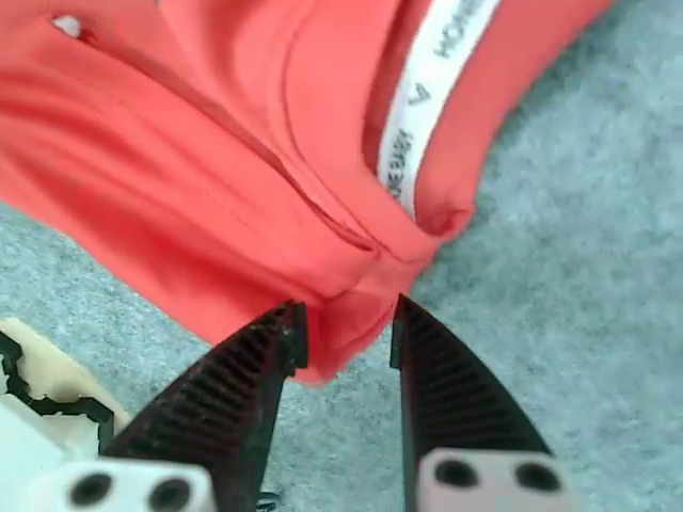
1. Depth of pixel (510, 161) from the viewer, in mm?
134 mm or so.
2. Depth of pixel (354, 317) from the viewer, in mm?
155 mm or so.
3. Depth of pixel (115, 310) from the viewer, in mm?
202 mm or so.
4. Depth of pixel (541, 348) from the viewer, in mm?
165 mm or so.
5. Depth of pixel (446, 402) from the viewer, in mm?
93 mm or so.
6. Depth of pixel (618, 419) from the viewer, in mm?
176 mm or so.
